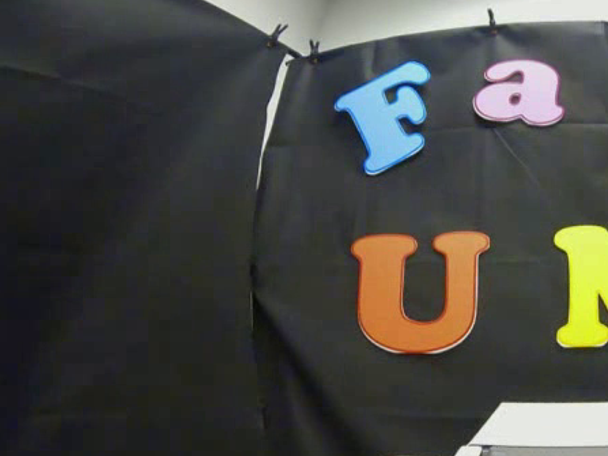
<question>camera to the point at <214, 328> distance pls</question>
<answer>It's roughly 99.8 cm from the lens.</answer>
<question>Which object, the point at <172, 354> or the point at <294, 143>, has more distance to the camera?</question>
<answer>The point at <294, 143> is further away.</answer>
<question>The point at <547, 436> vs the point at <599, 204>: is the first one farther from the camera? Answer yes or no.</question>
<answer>No</answer>
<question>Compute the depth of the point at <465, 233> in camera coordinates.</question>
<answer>Roughly 90.8 cm from the viewpoint.</answer>
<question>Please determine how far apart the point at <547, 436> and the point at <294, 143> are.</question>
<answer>approx 104.6 cm</answer>
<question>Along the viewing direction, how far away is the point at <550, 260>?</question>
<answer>I'd estimate 79.6 cm.</answer>
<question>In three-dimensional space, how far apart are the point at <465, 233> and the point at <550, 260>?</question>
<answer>That's roughly 19.9 cm.</answer>
